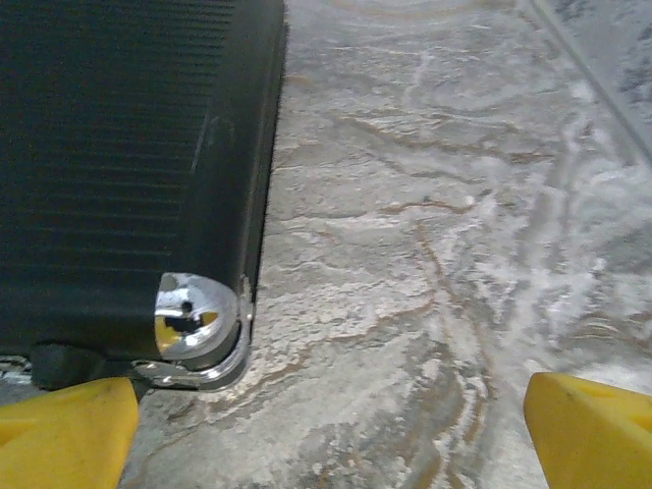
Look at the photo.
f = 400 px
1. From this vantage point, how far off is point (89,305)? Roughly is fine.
about 8 cm
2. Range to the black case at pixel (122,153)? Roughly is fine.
about 11 cm
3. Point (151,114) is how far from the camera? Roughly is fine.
about 11 cm
